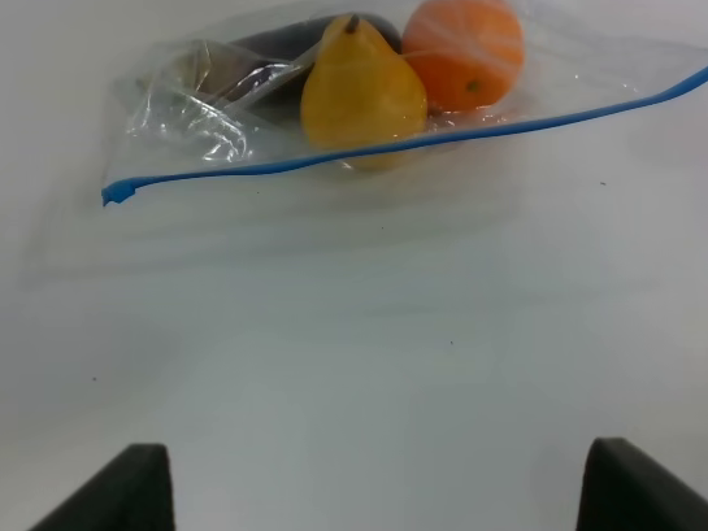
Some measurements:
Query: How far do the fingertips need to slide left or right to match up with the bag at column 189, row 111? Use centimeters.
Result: 10.8 centimetres left
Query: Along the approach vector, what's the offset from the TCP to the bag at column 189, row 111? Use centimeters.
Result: 40.5 centimetres
